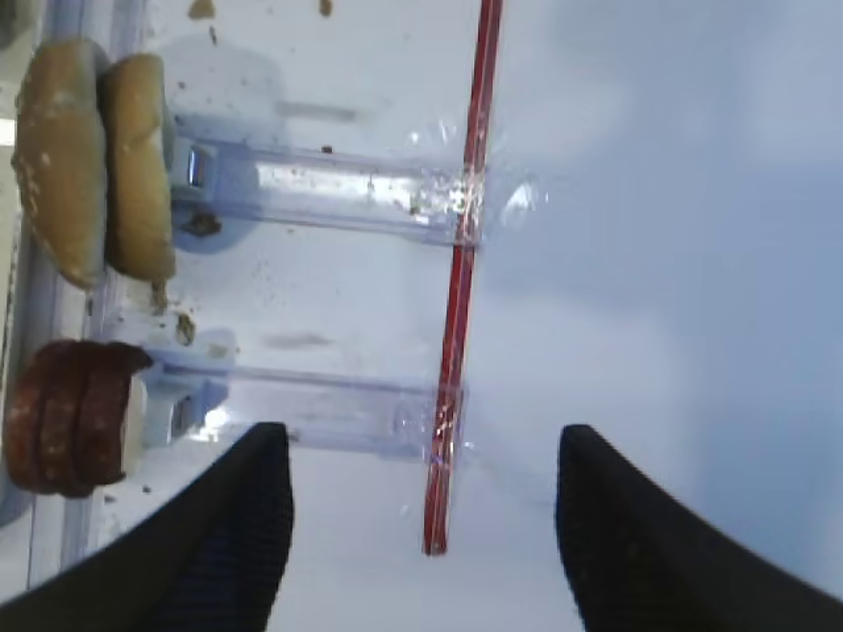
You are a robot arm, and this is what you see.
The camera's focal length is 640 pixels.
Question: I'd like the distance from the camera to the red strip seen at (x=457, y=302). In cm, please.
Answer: 31.1

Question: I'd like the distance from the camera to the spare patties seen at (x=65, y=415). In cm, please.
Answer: 24.2

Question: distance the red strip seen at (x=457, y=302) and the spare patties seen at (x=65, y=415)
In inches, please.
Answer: 6.7

